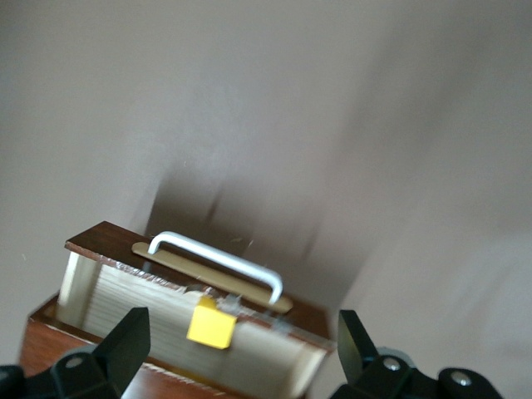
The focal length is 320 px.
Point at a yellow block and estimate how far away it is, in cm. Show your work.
Pixel: (211, 328)
Endpoints: (193, 316), (232, 329)
Span in the image = √((232 - 193)² + (329 - 316)²) = 41 px
Physical span ≈ 5.1 cm
Depth = focal length · physical span / span in the image = 320 · 5.1 / 41 = 39.8 cm
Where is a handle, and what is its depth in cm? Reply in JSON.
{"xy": [222, 258], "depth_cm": 38.0}
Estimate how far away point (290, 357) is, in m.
0.446
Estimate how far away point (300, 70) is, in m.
0.461
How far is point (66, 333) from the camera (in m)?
0.368
